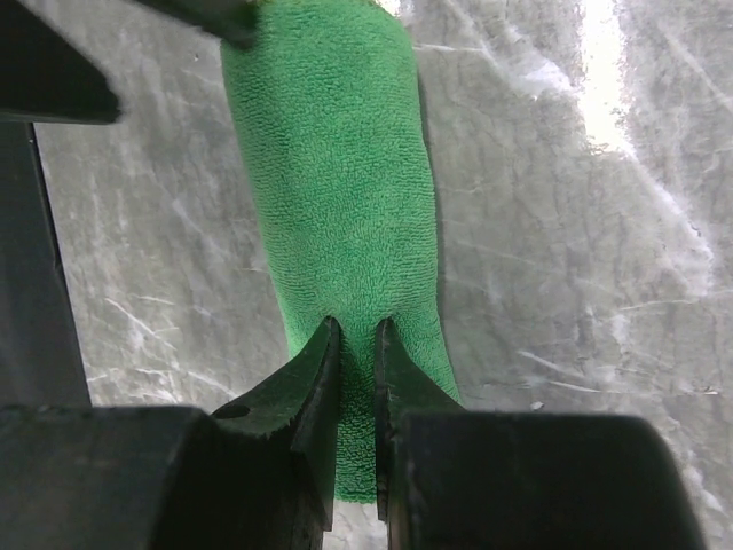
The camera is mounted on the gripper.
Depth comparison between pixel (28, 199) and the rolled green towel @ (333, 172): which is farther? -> pixel (28, 199)
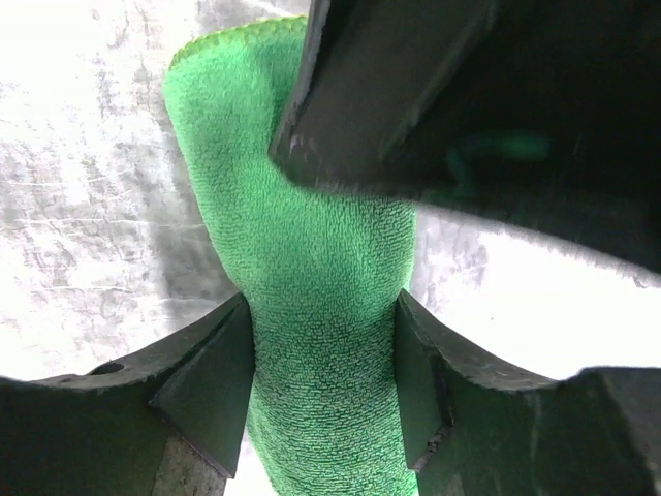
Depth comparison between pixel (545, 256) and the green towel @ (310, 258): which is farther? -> pixel (545, 256)
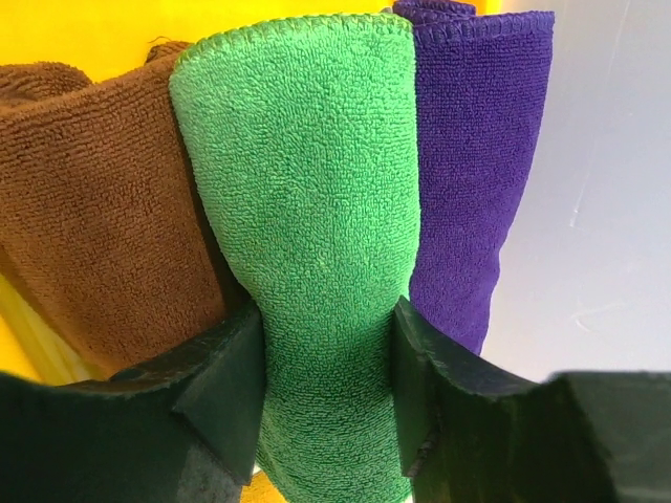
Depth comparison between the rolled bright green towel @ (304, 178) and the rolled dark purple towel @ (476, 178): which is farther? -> rolled dark purple towel
